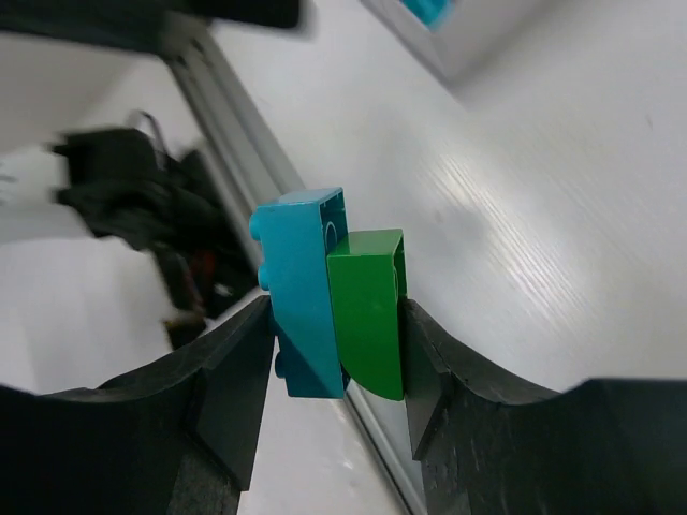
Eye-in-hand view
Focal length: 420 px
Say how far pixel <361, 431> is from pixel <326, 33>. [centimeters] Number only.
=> 39.3
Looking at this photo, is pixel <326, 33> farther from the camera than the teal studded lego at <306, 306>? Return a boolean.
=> True
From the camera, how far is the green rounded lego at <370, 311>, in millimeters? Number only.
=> 120
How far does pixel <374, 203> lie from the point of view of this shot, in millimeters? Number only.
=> 375
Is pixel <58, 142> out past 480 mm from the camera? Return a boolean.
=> False
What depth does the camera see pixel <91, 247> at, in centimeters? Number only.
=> 53.5
